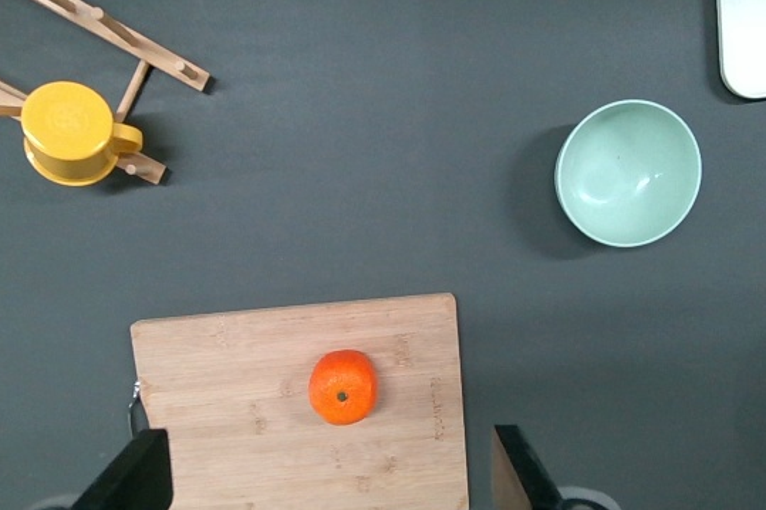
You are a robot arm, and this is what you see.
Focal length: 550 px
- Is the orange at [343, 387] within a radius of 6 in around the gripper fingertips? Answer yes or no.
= No
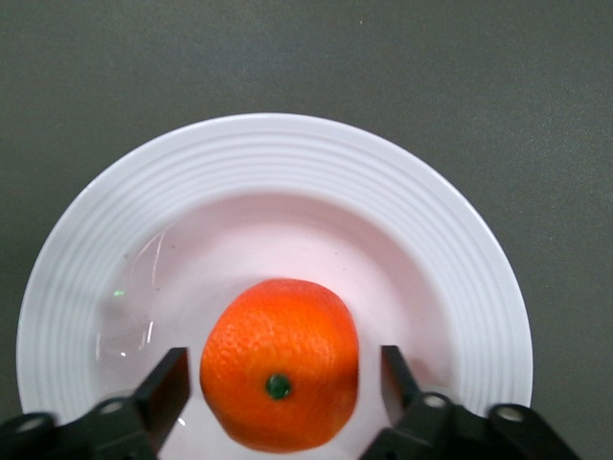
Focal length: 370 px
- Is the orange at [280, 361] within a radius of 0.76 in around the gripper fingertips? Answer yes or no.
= No
